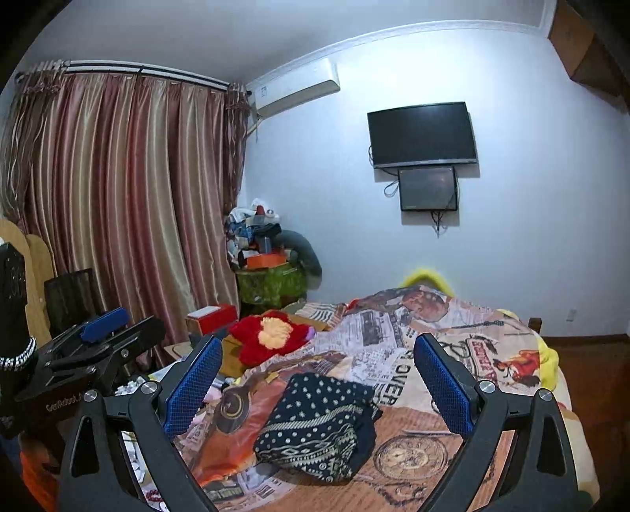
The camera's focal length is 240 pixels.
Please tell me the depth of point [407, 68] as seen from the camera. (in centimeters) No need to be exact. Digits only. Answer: 129
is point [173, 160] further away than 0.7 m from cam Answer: Yes.
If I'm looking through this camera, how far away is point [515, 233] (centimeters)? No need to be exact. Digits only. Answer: 121
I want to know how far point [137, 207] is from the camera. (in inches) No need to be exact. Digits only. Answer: 53
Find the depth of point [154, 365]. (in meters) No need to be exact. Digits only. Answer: 1.46
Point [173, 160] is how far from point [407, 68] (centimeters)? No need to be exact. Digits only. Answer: 201
